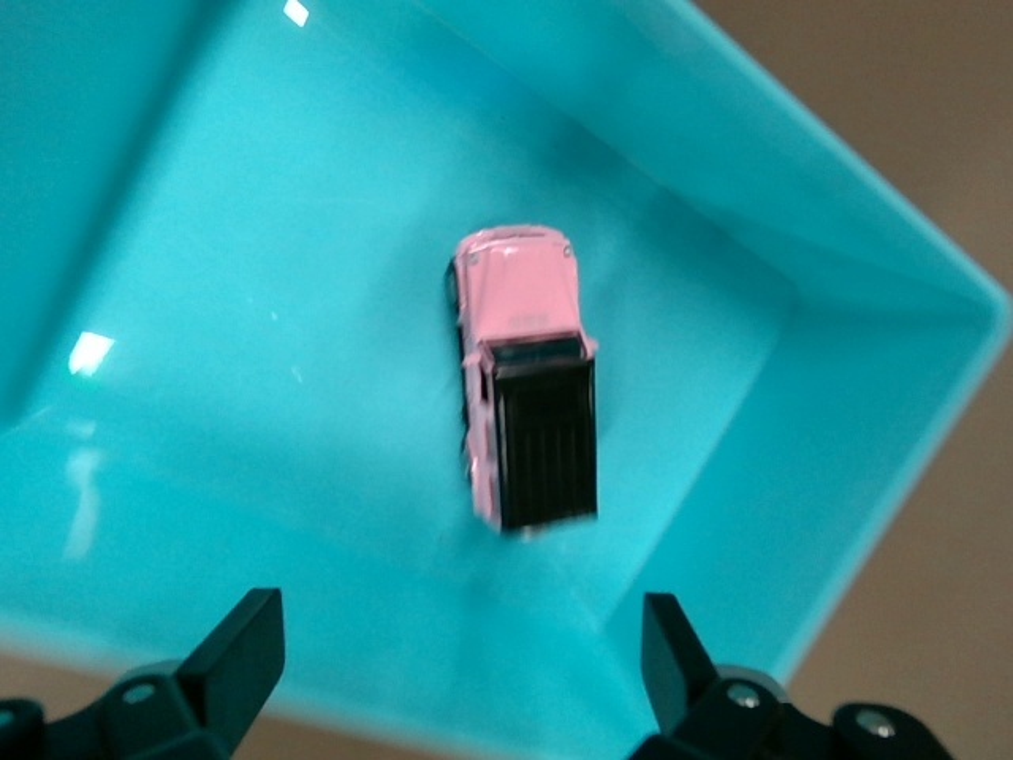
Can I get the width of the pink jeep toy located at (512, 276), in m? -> Looks like 0.054 meters.
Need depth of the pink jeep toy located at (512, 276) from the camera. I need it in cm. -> That's 24.1 centimeters.
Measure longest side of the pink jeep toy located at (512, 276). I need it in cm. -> About 12.2 centimeters.
